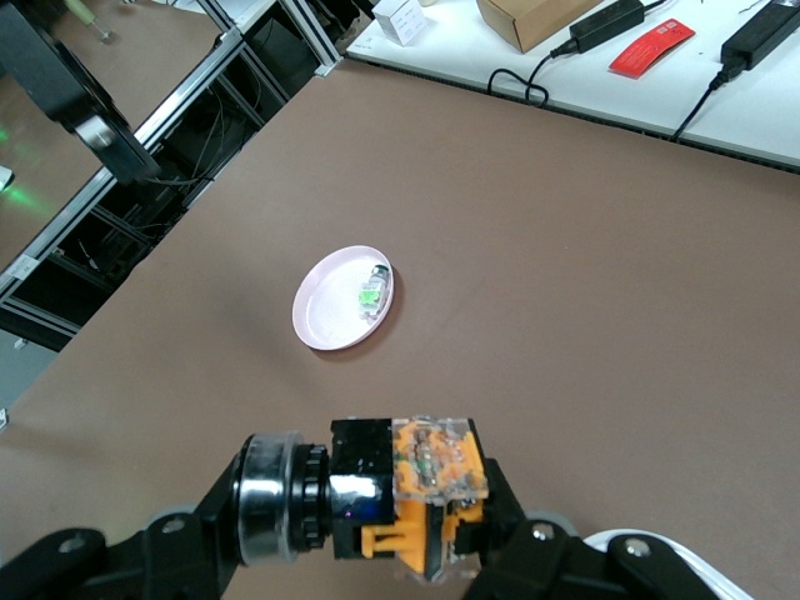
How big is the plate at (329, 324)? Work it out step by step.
Real span ≈ 18.4 cm
Opposite edges: (302, 339), (385, 256)
Apparent span = sqrt((385 - 302)^2 + (339 - 256)^2) = 117 px
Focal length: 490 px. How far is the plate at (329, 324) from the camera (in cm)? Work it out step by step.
Distance = focal length * real span / apparent span = 490 * 18.4 / 117 = 77.1 cm
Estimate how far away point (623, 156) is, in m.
0.67
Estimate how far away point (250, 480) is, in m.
0.13
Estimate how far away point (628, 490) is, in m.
0.48
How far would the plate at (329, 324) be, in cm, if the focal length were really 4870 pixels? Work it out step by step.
Distance = focal length * real span / apparent span = 4870 * 18.4 / 117 = 765.9 cm
